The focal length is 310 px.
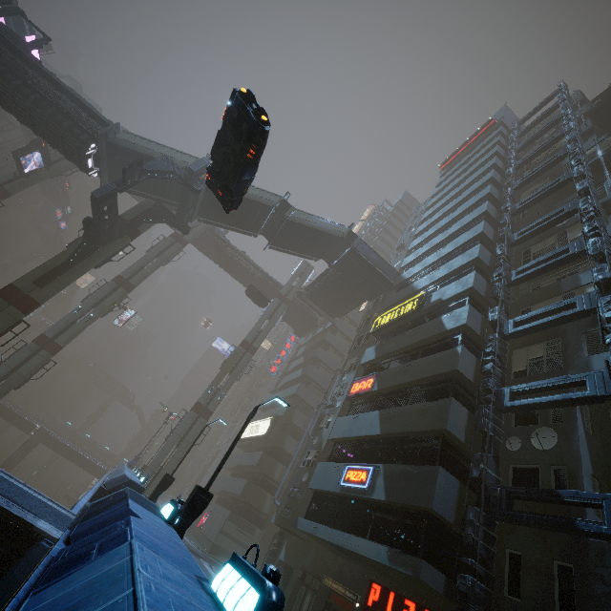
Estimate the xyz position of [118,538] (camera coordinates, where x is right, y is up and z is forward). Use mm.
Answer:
(-2370, -2964, 3879)

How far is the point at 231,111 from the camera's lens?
993 centimetres

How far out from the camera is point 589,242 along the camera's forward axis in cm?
1385

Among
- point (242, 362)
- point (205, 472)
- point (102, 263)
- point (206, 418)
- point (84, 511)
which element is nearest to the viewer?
point (84, 511)

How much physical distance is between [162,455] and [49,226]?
187 feet

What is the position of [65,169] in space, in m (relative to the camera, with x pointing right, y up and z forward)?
(-28.39, 16.09, 36.12)

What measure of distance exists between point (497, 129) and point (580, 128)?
9.88 meters

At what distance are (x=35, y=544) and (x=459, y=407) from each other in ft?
50.1

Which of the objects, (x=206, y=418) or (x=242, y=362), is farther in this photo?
(x=242, y=362)

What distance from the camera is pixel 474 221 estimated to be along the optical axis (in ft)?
78.6

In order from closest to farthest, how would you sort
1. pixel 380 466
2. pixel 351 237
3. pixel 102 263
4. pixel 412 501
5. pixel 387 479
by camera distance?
pixel 412 501
pixel 387 479
pixel 380 466
pixel 102 263
pixel 351 237

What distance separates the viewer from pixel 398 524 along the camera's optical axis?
11594 millimetres

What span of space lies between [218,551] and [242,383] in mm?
52578

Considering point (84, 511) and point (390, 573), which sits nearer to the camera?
point (84, 511)

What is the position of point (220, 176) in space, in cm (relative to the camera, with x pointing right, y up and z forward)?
(-337, 510, 1205)

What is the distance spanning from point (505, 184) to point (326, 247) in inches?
636

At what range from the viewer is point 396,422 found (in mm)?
15062

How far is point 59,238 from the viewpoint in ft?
204

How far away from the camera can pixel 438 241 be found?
87.3 ft

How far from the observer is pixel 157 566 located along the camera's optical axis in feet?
10.2

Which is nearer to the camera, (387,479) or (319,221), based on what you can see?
(387,479)

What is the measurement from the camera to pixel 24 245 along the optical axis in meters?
74.8

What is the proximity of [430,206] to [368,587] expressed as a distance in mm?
35829
